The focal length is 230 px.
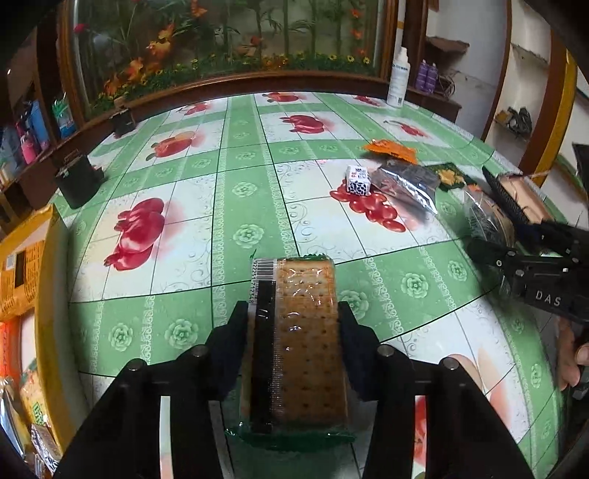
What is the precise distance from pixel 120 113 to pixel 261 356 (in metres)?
0.555

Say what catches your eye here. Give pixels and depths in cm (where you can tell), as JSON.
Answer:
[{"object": "yellow box", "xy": [26, 273]}, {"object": "worktop", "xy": [228, 155], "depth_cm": 24.7}]

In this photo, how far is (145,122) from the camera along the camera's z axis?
39.6 cm

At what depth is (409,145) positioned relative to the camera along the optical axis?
29.1 cm

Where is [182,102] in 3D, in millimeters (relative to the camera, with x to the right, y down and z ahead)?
(-556, -732, 869)

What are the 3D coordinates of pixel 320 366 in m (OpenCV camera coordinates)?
(0.012, 0.053, 0.091)

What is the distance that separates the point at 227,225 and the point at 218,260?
0.034 metres

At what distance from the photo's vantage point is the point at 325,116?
13.69 inches

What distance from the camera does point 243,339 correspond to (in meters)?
0.094

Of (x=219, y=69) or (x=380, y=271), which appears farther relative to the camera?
(x=219, y=69)

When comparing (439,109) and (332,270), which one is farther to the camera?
(439,109)

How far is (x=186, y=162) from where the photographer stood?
0.241 meters

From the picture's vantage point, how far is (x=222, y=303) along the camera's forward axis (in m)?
0.131

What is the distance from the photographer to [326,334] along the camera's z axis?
101 millimetres

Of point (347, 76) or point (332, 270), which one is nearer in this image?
point (332, 270)

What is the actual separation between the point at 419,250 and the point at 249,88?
1.163 m

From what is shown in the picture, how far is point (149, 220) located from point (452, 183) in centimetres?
33.1

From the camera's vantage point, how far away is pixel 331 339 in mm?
99
